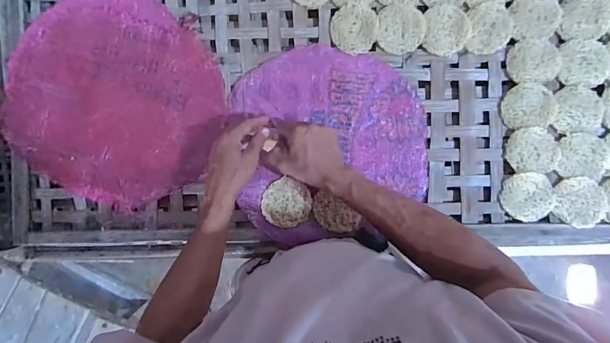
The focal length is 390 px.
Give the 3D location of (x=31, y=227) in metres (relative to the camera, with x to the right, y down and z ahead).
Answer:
(-0.458, 0.094, 0.624)

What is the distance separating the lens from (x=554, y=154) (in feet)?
2.038

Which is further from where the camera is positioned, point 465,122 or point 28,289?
point 28,289

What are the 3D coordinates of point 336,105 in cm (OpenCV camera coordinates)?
(4.9, -10.8, 64.0)

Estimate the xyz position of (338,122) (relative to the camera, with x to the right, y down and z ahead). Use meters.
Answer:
(0.054, -0.081, 0.643)

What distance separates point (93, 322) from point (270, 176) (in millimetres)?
822

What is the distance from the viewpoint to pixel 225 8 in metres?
0.644

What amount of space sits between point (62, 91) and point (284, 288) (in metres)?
0.520

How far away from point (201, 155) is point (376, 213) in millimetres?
310

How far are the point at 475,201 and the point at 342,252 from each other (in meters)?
0.289

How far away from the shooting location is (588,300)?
1.302m

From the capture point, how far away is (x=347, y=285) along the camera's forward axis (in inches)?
14.70

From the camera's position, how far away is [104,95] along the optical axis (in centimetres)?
62.7

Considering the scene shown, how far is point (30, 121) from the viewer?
24.36 inches

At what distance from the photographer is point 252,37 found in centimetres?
64.6

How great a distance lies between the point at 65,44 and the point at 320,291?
58.9 cm

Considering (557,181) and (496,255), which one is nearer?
(496,255)

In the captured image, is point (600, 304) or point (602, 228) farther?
point (600, 304)

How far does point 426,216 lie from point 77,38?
0.610m

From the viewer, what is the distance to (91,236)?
623 millimetres

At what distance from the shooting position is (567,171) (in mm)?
621

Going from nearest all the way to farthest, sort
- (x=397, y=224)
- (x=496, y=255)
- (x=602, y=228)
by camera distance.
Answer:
(x=496, y=255) → (x=397, y=224) → (x=602, y=228)

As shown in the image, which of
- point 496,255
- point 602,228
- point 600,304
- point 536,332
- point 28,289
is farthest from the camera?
point 600,304
